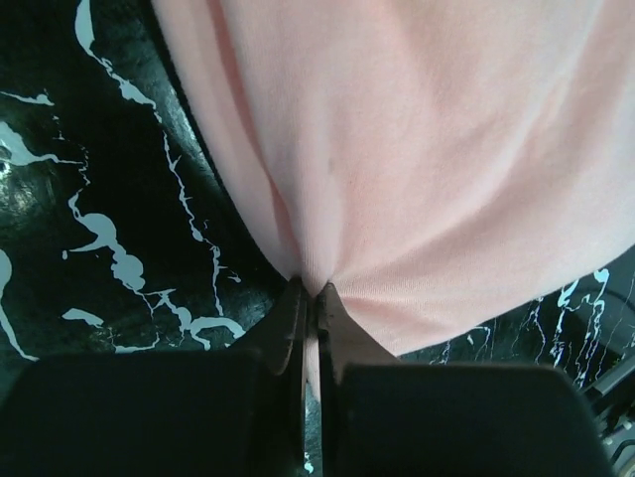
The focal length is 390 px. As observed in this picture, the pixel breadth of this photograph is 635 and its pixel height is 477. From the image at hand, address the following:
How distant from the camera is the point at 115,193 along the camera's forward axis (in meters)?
0.107

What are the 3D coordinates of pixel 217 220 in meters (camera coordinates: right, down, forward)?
(-0.033, -0.007, 0.125)

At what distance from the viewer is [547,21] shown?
151 millimetres

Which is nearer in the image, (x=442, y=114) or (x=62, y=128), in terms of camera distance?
(x=62, y=128)

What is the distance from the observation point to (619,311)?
1.160 ft

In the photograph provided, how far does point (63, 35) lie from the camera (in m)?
0.088

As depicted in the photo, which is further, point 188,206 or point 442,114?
point 442,114

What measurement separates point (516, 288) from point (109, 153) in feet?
0.616

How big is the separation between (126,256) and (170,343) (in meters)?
0.037

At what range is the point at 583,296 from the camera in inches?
11.71

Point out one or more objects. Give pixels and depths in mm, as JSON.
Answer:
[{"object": "cloth", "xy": [418, 150], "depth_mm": 147}]

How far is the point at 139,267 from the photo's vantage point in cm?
11.9

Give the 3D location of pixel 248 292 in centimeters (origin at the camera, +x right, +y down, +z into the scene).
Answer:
(-2.6, 1.9, 14.2)

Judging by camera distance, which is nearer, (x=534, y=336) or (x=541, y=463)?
(x=541, y=463)

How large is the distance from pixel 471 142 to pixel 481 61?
0.099ft

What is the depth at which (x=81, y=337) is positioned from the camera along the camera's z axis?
0.119 meters

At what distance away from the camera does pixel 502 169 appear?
0.167 m

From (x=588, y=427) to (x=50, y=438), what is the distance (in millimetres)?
43
